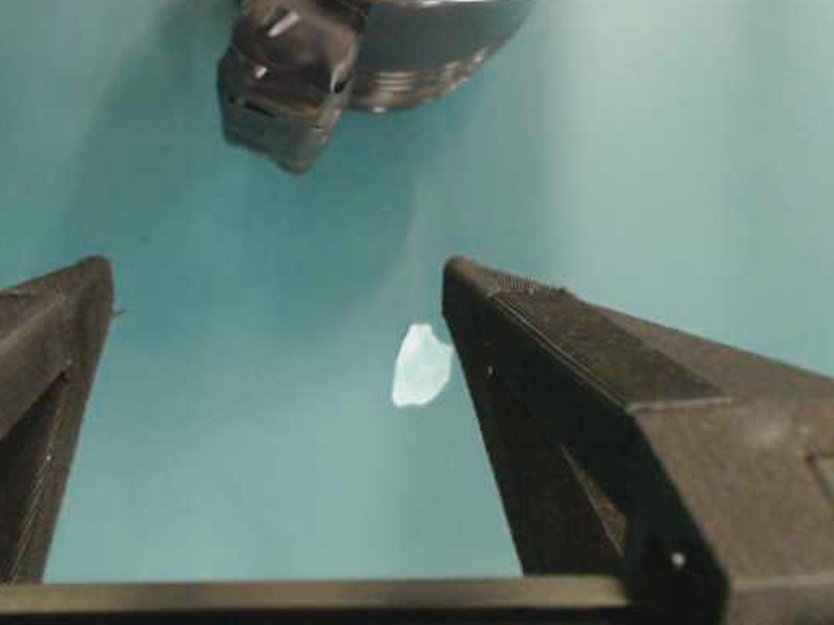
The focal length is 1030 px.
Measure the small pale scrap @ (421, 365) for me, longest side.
0.7 inches
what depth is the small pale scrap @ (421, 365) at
9.1 inches
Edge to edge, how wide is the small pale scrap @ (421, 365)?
0.5 inches
